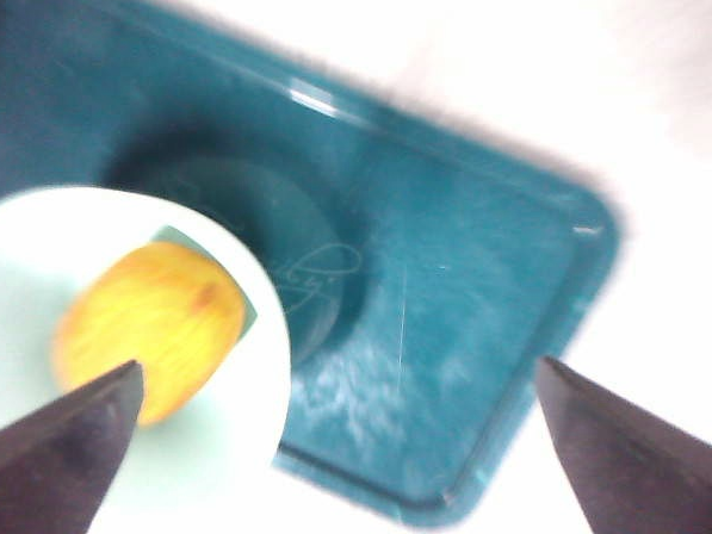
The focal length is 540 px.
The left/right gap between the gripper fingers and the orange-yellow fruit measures 5.8cm left.
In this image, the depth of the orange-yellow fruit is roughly 17.7cm.
